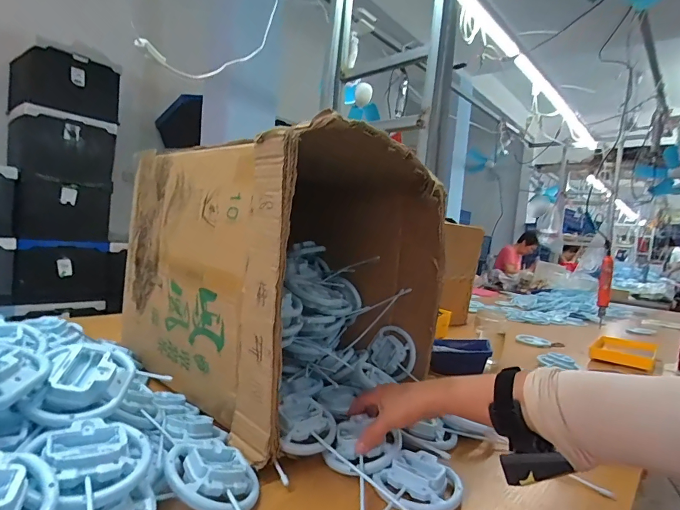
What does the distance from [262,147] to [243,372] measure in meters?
0.275

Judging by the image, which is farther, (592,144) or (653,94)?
(592,144)

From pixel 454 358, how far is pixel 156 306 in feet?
1.976

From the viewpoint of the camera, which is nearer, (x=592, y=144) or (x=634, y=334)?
(x=634, y=334)

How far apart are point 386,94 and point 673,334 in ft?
4.933

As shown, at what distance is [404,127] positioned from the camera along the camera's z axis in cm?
84.6

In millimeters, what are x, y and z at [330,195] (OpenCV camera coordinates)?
(-20, -119, 792)

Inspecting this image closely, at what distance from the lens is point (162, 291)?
0.664 metres

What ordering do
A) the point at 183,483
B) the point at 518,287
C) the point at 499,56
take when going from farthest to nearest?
1. the point at 518,287
2. the point at 499,56
3. the point at 183,483

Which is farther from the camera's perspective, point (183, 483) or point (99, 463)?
point (183, 483)

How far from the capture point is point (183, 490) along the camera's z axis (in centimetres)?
38.5

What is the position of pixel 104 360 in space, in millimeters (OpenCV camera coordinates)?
(-252, 113, 424)

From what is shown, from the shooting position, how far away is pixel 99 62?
2339 mm

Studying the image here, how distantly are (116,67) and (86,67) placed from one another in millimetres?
157

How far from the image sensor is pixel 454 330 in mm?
1417

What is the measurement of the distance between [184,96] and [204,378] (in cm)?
242.4

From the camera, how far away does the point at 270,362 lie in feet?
1.499

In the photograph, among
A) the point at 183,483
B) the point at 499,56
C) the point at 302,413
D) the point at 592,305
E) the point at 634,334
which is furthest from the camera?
the point at 592,305

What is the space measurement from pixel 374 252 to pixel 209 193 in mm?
409

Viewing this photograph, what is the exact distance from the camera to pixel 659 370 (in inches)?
41.10

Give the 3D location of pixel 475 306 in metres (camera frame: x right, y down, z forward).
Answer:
(0.583, 0.224, 1.710)

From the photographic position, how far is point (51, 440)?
1.109 ft

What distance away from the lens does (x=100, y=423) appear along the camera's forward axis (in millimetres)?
375
